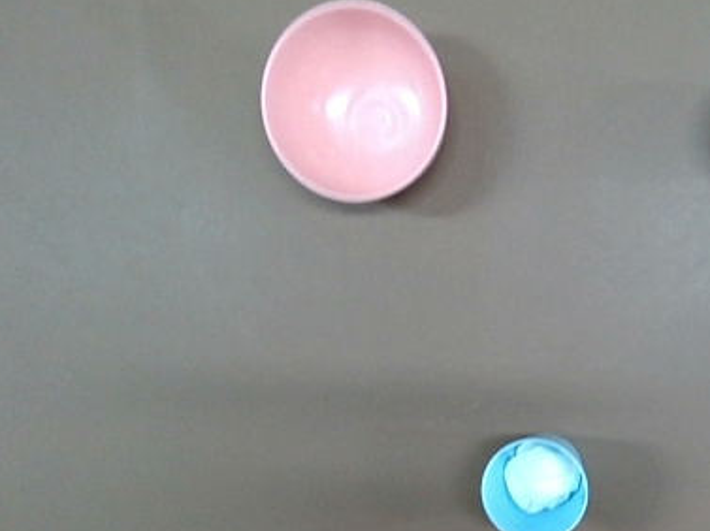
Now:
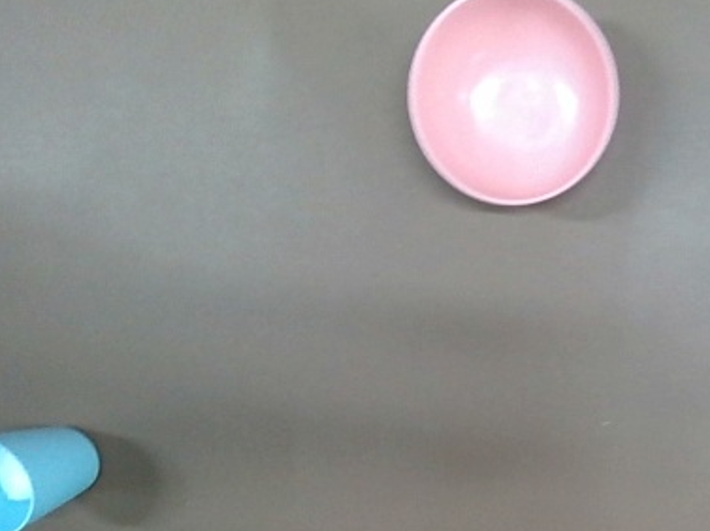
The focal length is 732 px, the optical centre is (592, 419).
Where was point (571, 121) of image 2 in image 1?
[418, 126]
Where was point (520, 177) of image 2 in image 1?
[372, 177]
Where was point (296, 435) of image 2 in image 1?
[189, 434]
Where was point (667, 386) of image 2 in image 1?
[529, 367]
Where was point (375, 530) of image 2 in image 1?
[268, 521]
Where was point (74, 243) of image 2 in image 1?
out of view
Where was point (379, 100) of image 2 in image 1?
[248, 119]
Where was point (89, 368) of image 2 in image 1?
out of view
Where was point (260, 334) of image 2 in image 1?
[151, 340]
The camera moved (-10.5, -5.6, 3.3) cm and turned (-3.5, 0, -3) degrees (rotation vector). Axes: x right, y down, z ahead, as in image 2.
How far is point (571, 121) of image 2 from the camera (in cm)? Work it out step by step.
Same point in image 1: (418, 126)
Lens distortion: small
Corrected for the turn = (418, 126) rotated by (3.5, 0, 3) degrees = (430, 64)
Disparity in x = 430 − 571 = -141 px
Pixels from centre = 430 − 592 = -162 px
Depth = (focal length × move right − pixels from centre × move ahead) ÷ disparity = (732 × (-10.5) − (-162) × 3.3) ÷ (-141) = (-7686 − (-534.6)) ÷ (-141) = -7151.4 ÷ (-141) = 50.7 cm
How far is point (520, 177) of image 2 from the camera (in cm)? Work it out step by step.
Same point in image 1: (372, 177)
Lens distortion: small
Corrected for the turn = (372, 177) rotated by (3.5, 0, 3) degrees = (381, 115)
Disparity in x = 381 − 520 = -139 px
Pixels from centre = 381 − 592 = -211 px
Depth = (focal length × move right − pixels from centre × move ahead) ÷ disparity = (732 × (-10.5) − (-211) × 3.3) ÷ (-139) = (-7686 − (-696.3)) ÷ (-139) = -6989.7 ÷ (-139) = 50.3 cm
